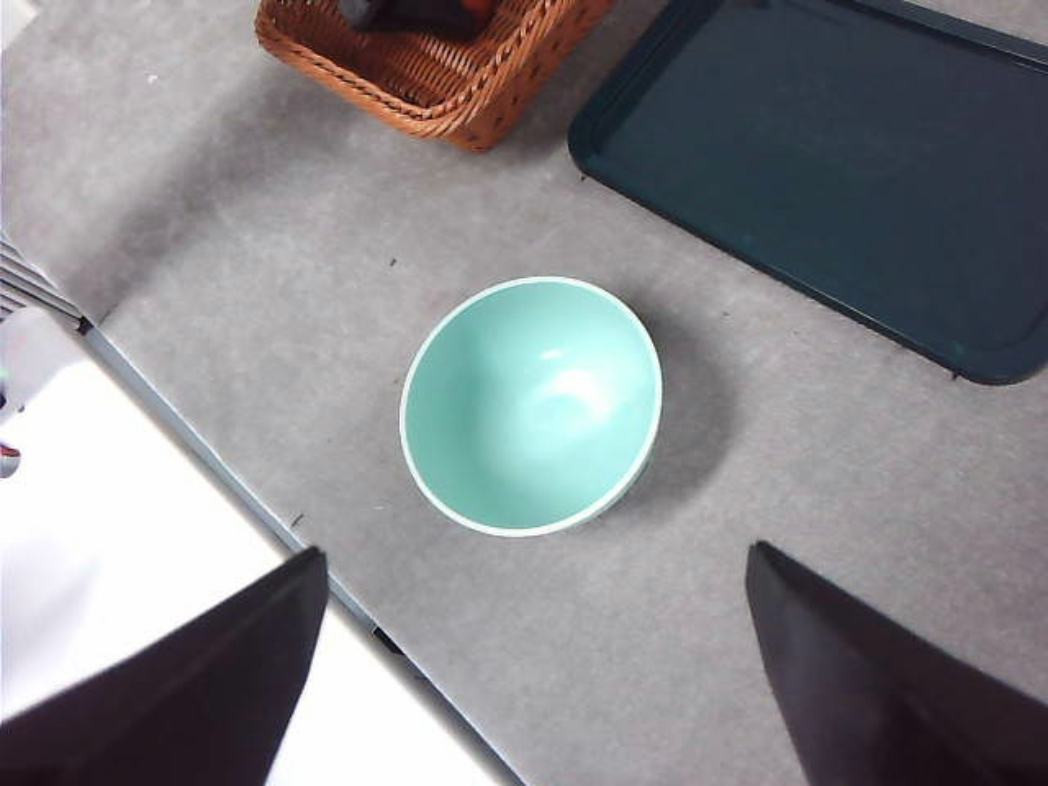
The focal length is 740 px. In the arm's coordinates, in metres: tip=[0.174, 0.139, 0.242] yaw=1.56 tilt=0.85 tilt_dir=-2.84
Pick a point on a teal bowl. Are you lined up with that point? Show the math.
Teal bowl: pixel (534, 405)
Where the gripper would land if lowered vertically: (709, 666)
Error right in the image ≈ -0.076 m
Error up in the image ≈ 0.126 m
Image right, in the arm's axes = (cos(yaw), sin(yaw)) = (cos(1.56), sin(1.56)) = (0.011, 1.000)
Image up, in the arm's axes = (-sin(yaw), cos(yaw)) = (-1.000, 0.011)
Move = error right × image right + error up × image up = -0.076 × (0.011, 1.000) + 0.126 × (-1.000, 0.011) = (-0.127, -0.075) m
Target = tip + move = (0.174, 0.139) + (-0.127, -0.075) = (0.047, 0.064) m
Length of the move = √((-0.127)² + (-0.075)²) = 0.147 m
Lined up (within 0.02 m)? 0.147 ≥ 0.02, so no
